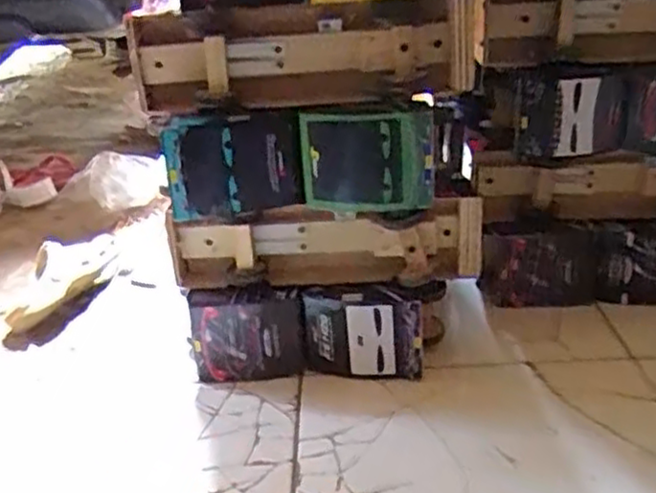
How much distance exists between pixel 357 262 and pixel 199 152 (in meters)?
0.230

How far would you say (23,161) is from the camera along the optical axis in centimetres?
178.3

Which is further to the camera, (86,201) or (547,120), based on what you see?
(86,201)

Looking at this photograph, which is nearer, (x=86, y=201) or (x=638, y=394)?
(x=638, y=394)

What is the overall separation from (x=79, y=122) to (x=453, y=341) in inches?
67.48

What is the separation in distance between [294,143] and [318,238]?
0.415 ft

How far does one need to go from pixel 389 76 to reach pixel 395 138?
0.066m

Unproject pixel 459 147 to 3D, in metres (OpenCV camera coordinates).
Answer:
(0.174, -0.131, 0.962)

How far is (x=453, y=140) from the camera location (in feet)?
3.163

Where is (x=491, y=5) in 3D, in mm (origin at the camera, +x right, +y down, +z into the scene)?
(203, -299, 901)

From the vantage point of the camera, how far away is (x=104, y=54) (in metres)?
1.671

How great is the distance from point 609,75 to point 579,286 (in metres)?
0.278

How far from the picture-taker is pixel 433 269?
84.7 centimetres

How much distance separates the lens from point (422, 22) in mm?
739

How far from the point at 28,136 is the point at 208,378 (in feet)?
5.307

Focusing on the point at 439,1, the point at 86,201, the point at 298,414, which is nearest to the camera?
the point at 439,1

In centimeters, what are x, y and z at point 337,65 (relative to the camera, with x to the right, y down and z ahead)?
(1.0, -19.0, 76.5)

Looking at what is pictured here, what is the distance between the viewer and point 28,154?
182.0 centimetres

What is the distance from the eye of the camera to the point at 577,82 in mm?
820

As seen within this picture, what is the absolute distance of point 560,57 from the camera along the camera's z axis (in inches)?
36.96

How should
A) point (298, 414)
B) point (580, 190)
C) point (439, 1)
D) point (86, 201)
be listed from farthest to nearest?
point (86, 201) → point (580, 190) → point (298, 414) → point (439, 1)

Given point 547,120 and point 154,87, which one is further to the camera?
point 547,120

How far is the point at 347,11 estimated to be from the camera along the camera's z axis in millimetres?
732
